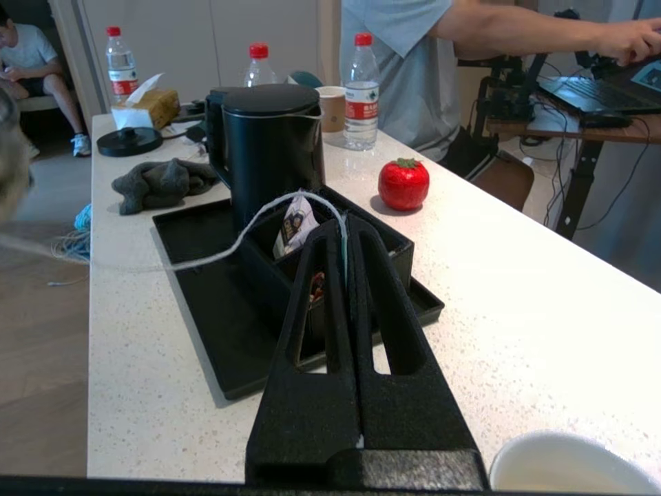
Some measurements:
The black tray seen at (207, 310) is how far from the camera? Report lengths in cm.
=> 50.0 cm
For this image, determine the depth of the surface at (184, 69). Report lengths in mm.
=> 2041 mm
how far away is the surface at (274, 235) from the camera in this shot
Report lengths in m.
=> 0.545 m
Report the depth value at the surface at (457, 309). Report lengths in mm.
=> 496 mm
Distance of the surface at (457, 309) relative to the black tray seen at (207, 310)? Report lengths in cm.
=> 27.8 cm
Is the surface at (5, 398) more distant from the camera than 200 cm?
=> no
